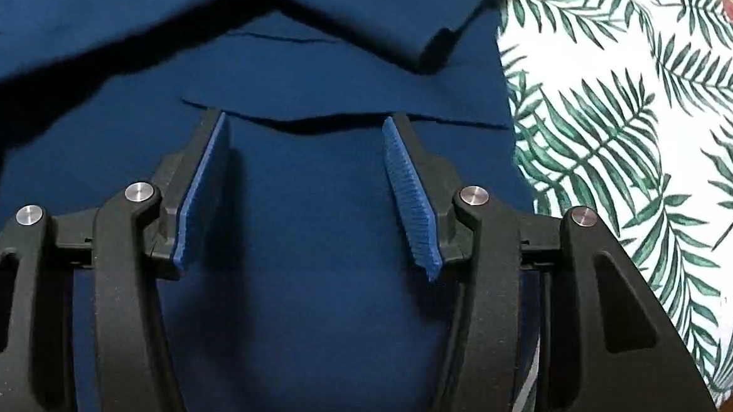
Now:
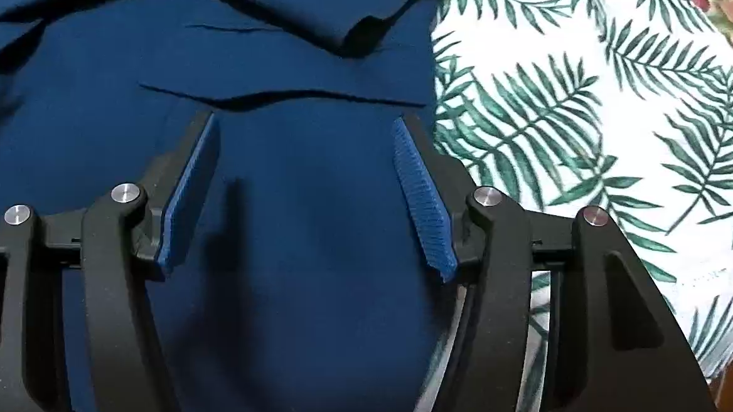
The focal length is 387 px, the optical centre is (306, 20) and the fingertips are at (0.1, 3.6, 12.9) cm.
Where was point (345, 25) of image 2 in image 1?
[420, 38]
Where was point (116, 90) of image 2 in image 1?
[156, 106]
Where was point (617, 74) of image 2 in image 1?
[667, 90]
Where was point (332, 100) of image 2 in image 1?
[412, 121]
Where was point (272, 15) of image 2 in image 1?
[333, 25]
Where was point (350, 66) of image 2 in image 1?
[424, 84]
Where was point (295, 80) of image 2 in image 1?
[371, 100]
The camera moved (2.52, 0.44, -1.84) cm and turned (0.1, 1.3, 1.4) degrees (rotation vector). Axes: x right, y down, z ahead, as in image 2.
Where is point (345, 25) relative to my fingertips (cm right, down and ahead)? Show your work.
Match in image 1: (420, 38)
Lens distortion: small
Corrected for the turn = (420, 38) rotated by (-0.1, -1.3, -1.4) degrees = (411, 36)
Shift in x = 411 - 345 = 66 px
Pixels from centre = 411 - 306 = 105 px
Depth = (focal length * move right - pixels from centre * move ahead) / shift = (387 * 2.52 - 105 * (-1.84)) / 66 = (975.24 - (-193.2)) / 66 = 1168.44 / 66 = 17.7 cm
Right of the camera = (x - centre x) * depth / focal length = (345 - 306) * 17.7 / 387 = 1.8 cm
Down from the camera = (y - centre y) * depth / focal length = (25 - 20) * 17.7 / 387 = 0.2 cm
From the fingertips = (right, down, depth) - fingertips = (1.8, 0.2, 17.7) - (0.1, 3.6, 12.9) = (1.7, -3.4, 4.8) cm
Is that point where the fingertips would close? no
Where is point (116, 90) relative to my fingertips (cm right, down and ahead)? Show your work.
Match in image 1: (156, 106)
Lens distortion: too large to triangulate
Estimated depth ≈ 16.1 cm
Right of the camera ≈ -8.8 cm
Down from the camera ≈ 3.2 cm
From the fingertips = (right, down, depth) - fingertips = (-8.8, 3.2, 16.1) - (0.1, 3.6, 12.9) = (-8.9, -0.4, 3.2) cm
Is that point where the fingertips would close? no
